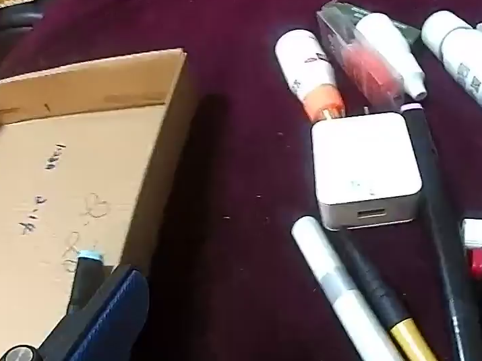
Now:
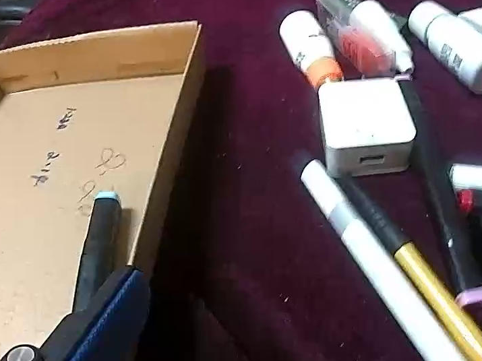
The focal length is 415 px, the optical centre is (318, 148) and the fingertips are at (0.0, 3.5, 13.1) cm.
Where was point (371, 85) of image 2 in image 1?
[372, 121]
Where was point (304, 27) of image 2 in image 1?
[301, 49]
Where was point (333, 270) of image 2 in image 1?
[322, 345]
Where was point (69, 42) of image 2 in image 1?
[55, 74]
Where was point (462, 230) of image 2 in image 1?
[470, 303]
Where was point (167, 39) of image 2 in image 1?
[149, 70]
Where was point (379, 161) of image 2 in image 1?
[380, 215]
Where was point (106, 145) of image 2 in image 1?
[91, 189]
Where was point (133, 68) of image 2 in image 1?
[119, 99]
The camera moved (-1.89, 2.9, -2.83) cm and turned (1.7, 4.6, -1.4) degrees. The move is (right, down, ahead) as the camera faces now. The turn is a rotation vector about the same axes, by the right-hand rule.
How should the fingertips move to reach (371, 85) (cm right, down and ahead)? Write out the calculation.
Same point in image 1: (372, 121)
Lens distortion: small
Without the rotation = (372, 121) rotated by (-1.7, -4.6, 1.4) degrees = (339, 134)
Shift in y = 134 - 85 = 49 px
Pixels from centre = 134 - 148 = -14 px
Depth = (focal length * move down - pixels from centre * move ahead) / shift = (415 * 2.9 - (-14) * (-2.83)) / 49 = (1203.5 - 39.62) / 49 = 1163.88 / 49 = 23.8 cm
Right of the camera = (x - centre x) * depth / focal length = (371 - 318) * 23.8 / 415 = 3.0 cm
Down from the camera = (y - centre y) * depth / focal length = (85 - 148) * 23.8 / 415 = -3.6 cm
From the fingertips = (right, down, depth) - fingertips = (3.0, -3.6, 23.8) - (0.0, 3.5, 13.1) = (3.0, -7.1, 10.7) cm
Is that point where the fingertips would close? no
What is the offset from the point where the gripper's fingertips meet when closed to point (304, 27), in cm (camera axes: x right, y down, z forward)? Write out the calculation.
Same point in image 1: (301, 49)
Lens distortion: small
Without the rotation = (301, 49) rotated by (-1.7, -4.6, 1.4) degrees = (270, 61)
Shift in x = 270 - 304 = -34 px
Pixels from centre = 270 - 318 = -48 px
Depth = (focal length * move right - pixels from centre * move ahead) / shift = (415 * (-1.89) - (-48) * (-2.83)) / (-34) = (-784.35 - 135.84) / (-34) = -920.19 / (-34) = 27.1 cm
Right of the camera ≈ -1.0 cm
Down from the camera ≈ -8.2 cm
From the fingertips = (right, down, depth) - fingertips = (-1.0, -8.2, 27.1) - (0.0, 3.5, 13.1) = (-1.0, -11.7, 14.0) cm
Is that point where the fingertips would close? no
